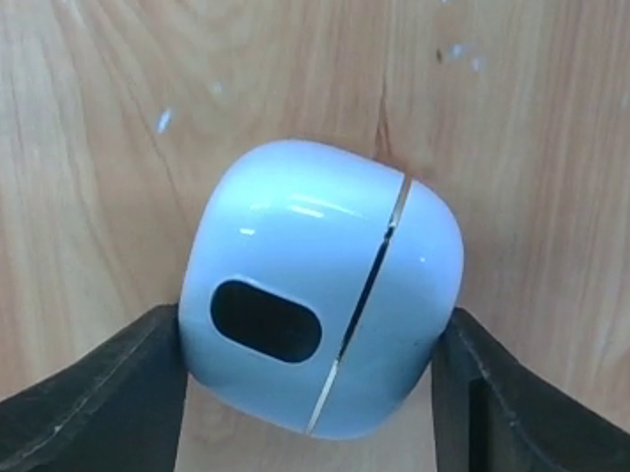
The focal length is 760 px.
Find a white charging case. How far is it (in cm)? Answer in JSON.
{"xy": [326, 260], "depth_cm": 12.2}
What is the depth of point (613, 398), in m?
0.172
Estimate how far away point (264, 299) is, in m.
0.125
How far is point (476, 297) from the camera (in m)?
0.157
